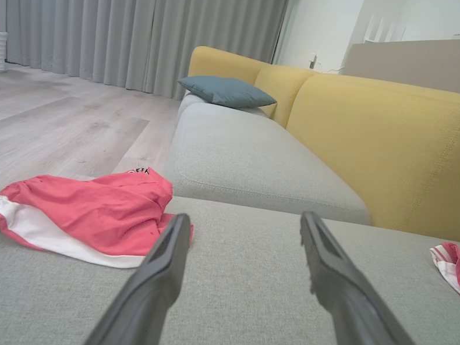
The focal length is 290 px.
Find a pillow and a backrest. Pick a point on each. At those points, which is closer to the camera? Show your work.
Pillow: at (226, 92), depth ~ 169.1 cm
Backrest: at (428, 148), depth ~ 69.4 cm
Compare the depths: 69.4 < 169.1
Answer: backrest
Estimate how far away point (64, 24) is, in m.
3.076
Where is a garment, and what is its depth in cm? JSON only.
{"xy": [96, 220], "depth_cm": 30.8}
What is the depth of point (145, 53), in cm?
333.3
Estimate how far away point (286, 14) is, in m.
3.259
